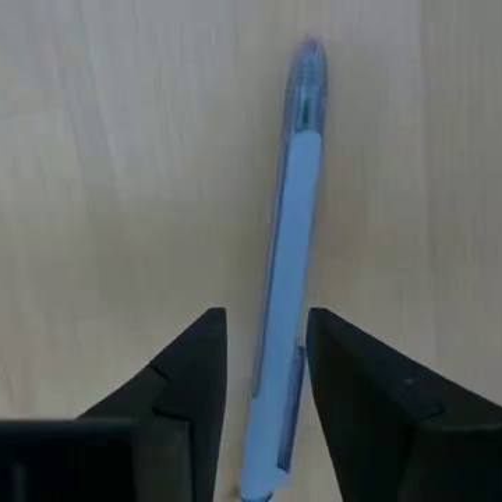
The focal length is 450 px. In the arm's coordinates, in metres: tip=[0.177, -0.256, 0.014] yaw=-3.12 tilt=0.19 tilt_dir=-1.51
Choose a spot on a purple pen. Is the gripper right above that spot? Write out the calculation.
Purple pen: at (301, 168)
Where the gripper would land: (257, 305)
Offset right in the image ≈ 0.011 m
Offset up in the image ≈ 0.040 m
Image right, in the arm's axes = (cos(yaw), sin(yaw)) = (cos(-3.12), sin(-3.12)) = (-1.000, -0.022)
Image up, in the arm's axes = (-sin(yaw), cos(yaw)) = (0.022, -1.000)
Move = offset right × image right + offset up × image up = 0.011 × (-1.000, -0.022) + 0.040 × (0.022, -1.000) = (-0.010, -0.040) m
Target = tip + move = (0.177, -0.256) + (-0.010, -0.040) = (0.167, -0.296) m
Distance to move = √((-0.010)² + (-0.040)²) = 0.041 m
Lined up (within 0.02 m)? 0.041 ≥ 0.02, so no
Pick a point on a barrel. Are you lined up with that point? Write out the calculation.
Barrel: at (278, 384)
Where the gripper would land: (257, 305)
Offset right in the image ≈ 0.005 m
Offset up in the image ≈ -0.024 m
Image right, in the arm's axes = (cos(yaw), sin(yaw)) = (cos(-3.12), sin(-3.12)) = (-1.000, -0.022)
Image up, in the arm's axes = (-sin(yaw), cos(yaw)) = (0.022, -1.000)
Move = offset right × image right + offset up × image up = 0.005 × (-1.000, -0.022) + (-0.024) × (0.022, -1.000) = (-0.006, 0.024) m
Target = tip + move = (0.177, -0.256) + (-0.006, 0.024) = (0.171, -0.232) m
Distance to move = √((-0.006)² + 0.024²) = 0.025 m
Lined up (within 0.02 m)? 0.025 ≥ 0.02, so no
